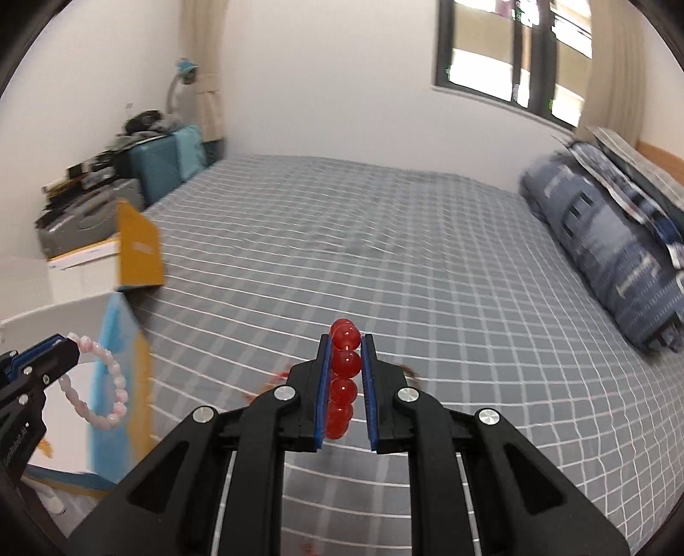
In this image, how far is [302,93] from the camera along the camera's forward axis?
910 mm

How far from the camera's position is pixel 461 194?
0.890 metres

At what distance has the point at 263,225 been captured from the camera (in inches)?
26.52

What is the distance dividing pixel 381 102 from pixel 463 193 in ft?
1.620

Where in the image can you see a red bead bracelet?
(344, 364)

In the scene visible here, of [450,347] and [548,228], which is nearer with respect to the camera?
[450,347]

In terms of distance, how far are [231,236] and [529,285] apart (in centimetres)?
75.0

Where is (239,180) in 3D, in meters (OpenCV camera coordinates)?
(-0.427, -0.380, 0.905)

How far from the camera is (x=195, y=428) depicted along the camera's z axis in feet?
0.173

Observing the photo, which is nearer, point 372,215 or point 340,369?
point 340,369

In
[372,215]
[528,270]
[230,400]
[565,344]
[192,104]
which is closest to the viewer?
[230,400]

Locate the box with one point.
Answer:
[72,316]

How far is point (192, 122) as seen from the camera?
3.021ft

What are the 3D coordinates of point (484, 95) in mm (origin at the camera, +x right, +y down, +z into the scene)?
(563, -764, 793)

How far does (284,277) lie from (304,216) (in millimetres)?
294

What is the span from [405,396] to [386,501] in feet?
0.734

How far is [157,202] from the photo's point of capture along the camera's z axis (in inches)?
29.98

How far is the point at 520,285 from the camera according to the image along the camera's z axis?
21.05 inches

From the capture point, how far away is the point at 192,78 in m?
0.774
